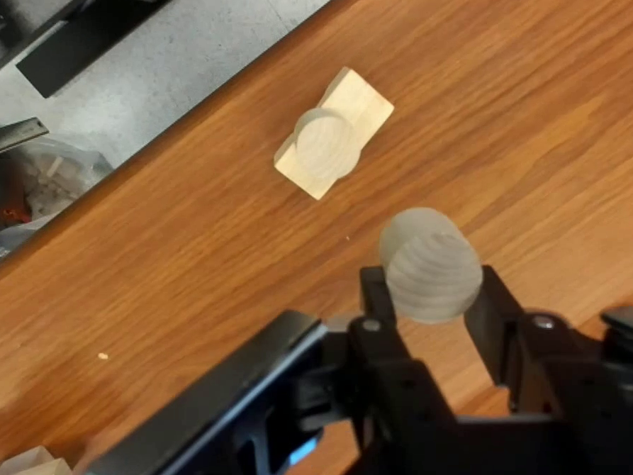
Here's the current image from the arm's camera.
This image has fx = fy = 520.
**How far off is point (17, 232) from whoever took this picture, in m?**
0.933m.

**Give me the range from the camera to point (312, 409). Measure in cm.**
12.3cm.

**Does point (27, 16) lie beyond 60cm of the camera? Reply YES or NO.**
NO.

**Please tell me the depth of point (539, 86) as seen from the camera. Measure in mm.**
279mm.

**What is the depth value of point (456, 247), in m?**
0.155m.

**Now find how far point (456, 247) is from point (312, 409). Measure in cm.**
6.6cm.

